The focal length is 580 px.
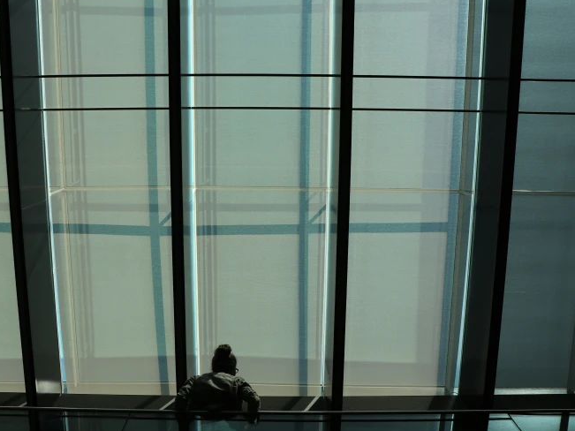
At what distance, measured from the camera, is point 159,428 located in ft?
20.9

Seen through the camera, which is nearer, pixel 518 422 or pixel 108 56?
pixel 518 422

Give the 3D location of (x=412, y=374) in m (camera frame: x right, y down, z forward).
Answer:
(2.12, 2.68, 9.86)

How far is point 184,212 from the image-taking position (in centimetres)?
877

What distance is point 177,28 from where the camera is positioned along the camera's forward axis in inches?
314

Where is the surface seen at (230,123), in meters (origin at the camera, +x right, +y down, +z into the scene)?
(-0.90, -1.44, 9.04)

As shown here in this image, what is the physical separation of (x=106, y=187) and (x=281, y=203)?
9.10 feet

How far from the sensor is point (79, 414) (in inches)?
275

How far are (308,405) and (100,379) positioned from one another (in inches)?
139

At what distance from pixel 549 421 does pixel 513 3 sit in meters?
5.43

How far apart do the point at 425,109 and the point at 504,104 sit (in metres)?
1.21

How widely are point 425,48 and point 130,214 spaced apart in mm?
5255

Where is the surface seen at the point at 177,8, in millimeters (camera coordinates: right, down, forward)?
(-1501, -2837, 7944)

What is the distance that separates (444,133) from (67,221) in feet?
20.1

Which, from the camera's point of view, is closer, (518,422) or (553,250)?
(518,422)

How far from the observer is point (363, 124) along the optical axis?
9085 mm

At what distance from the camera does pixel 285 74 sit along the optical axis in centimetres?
853

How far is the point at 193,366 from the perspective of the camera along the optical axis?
958 centimetres

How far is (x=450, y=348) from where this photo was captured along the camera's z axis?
9795mm

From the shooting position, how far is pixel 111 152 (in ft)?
29.6

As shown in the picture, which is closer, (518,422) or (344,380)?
(518,422)
